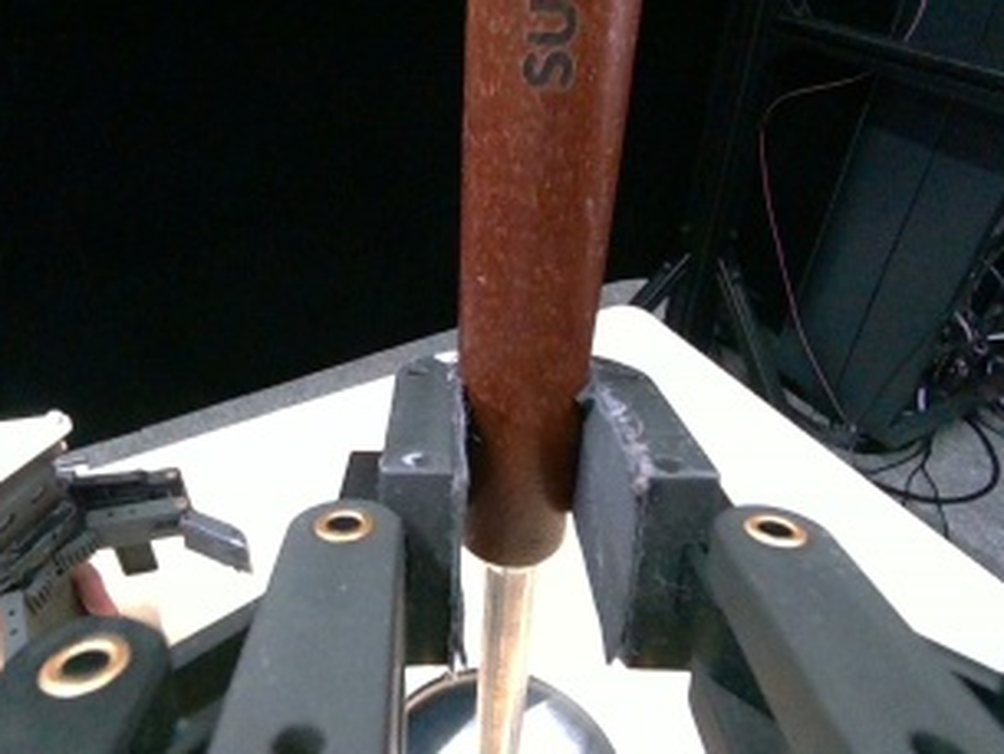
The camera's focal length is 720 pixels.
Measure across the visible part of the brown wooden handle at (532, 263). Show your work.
Physical size ≈ 1.7 cm
Edges: (462, 261), (604, 266)
Apparent size = √((604 − 462)² + (266 − 261)²) = 142 px
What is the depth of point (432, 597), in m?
0.07
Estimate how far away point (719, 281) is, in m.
1.34
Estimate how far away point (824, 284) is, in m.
1.26
